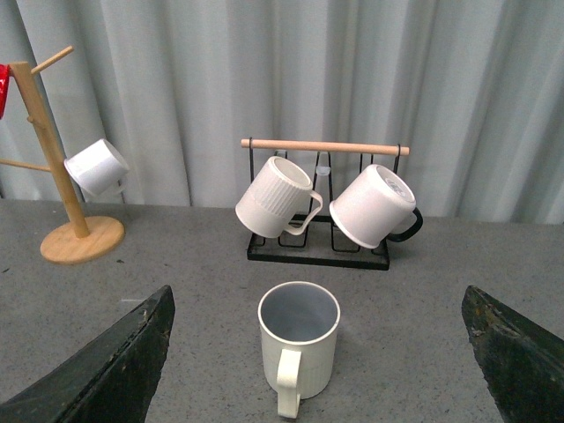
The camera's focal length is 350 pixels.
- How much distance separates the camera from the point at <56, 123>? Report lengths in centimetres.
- Roughly 61.8 centimetres.
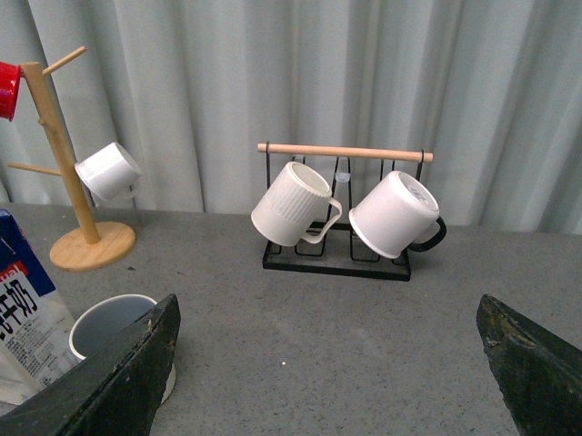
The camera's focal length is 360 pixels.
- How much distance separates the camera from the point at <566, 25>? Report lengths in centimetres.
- Roughly 52.5 centimetres.
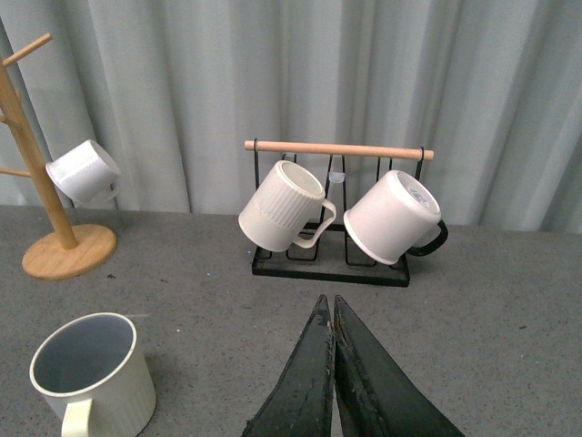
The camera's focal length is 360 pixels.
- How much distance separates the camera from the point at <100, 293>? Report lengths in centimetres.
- Roughly 49.4 centimetres.
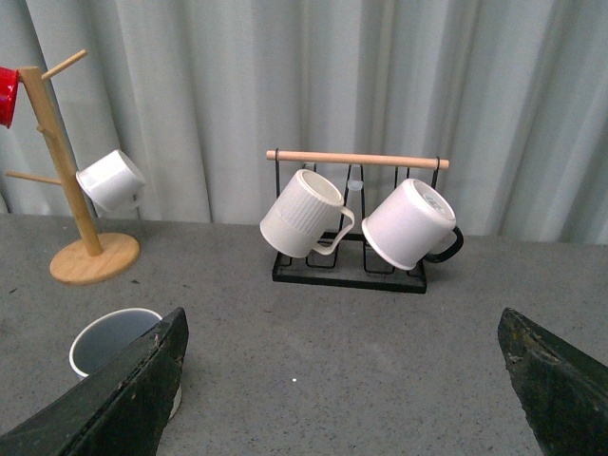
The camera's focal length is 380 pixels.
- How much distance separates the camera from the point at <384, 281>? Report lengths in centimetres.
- Roughly 55.8 centimetres.
